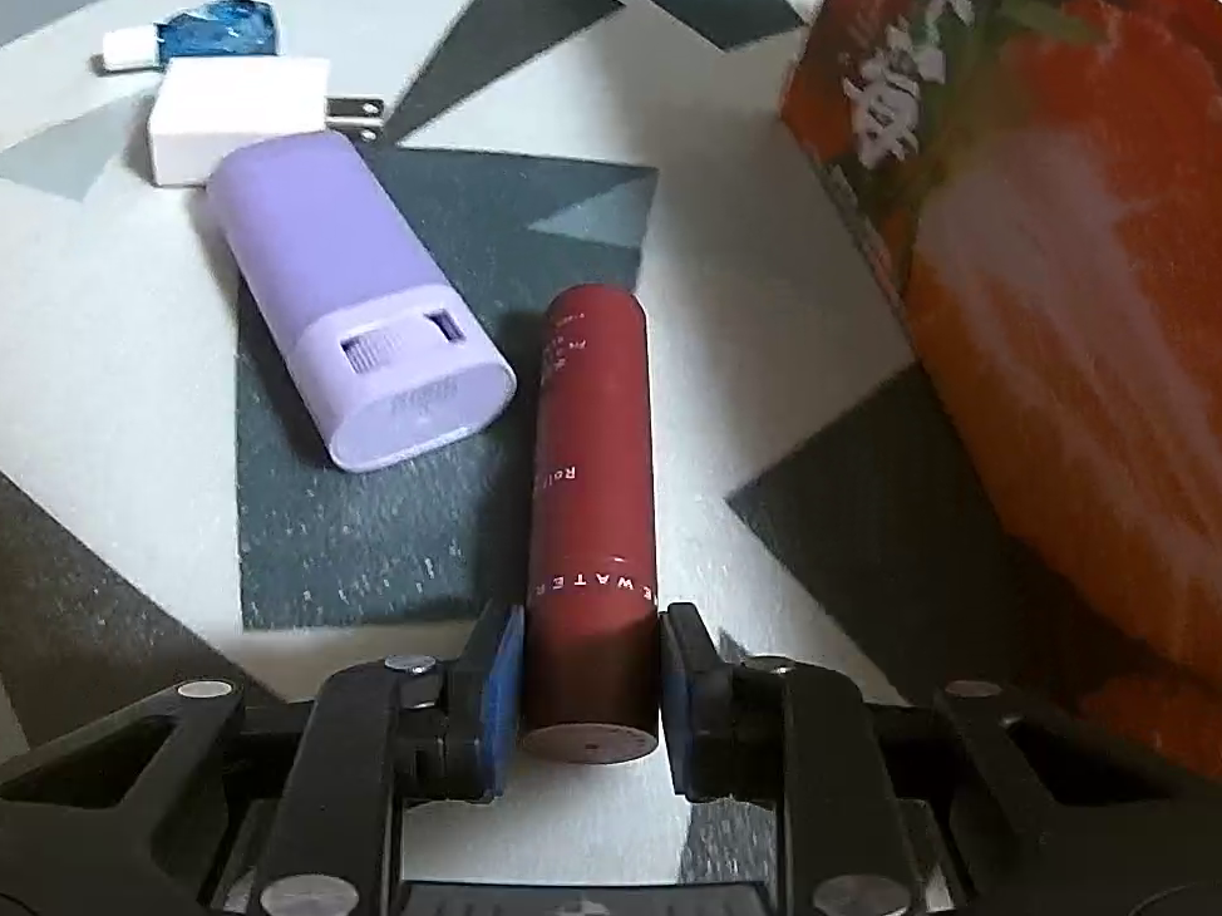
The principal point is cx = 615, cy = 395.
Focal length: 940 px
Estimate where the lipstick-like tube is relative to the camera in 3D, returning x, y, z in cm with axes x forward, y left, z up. (15.9, 0.0, -1.7)
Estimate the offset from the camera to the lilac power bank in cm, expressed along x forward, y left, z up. (18.6, 4.8, 2.0)
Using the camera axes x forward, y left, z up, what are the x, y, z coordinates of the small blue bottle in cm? (25.1, 11.6, 11.1)
